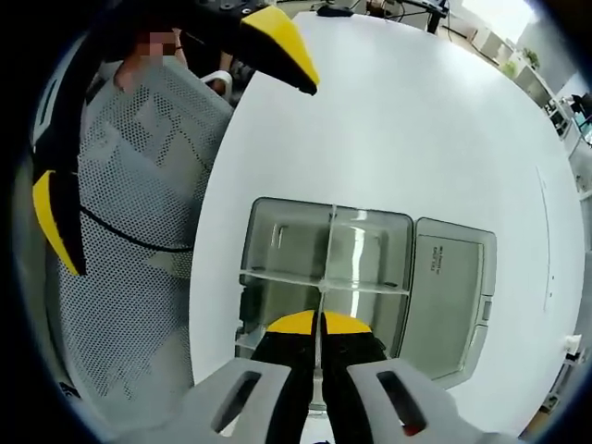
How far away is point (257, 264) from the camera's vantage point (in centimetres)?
14.9

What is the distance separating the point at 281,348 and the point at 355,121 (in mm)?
225

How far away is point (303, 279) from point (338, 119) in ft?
0.580

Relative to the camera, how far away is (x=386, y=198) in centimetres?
17.9

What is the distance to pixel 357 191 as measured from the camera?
0.182 metres

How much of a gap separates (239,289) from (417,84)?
1.227 feet

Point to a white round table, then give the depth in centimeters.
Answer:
(416,120), 19.9 centimeters

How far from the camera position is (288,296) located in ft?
0.535

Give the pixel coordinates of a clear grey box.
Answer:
(319, 268)

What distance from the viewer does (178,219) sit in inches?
7.45

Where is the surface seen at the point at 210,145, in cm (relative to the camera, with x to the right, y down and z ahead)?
(-12.7, -10.0, 20.7)

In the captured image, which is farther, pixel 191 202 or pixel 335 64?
pixel 335 64

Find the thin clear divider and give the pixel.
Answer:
[320, 355]

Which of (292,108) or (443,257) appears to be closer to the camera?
(443,257)

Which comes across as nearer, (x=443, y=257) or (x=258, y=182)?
(x=443, y=257)

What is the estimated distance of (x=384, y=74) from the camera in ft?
0.722

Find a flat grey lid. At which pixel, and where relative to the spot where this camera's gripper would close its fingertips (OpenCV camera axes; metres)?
[449,296], offset (0.114, 0.009, 0.009)

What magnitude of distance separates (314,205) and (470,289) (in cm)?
17.3

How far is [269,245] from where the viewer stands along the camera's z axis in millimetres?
173

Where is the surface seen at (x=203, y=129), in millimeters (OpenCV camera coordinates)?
(-132, -118, 191)

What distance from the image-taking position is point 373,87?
21.3 cm
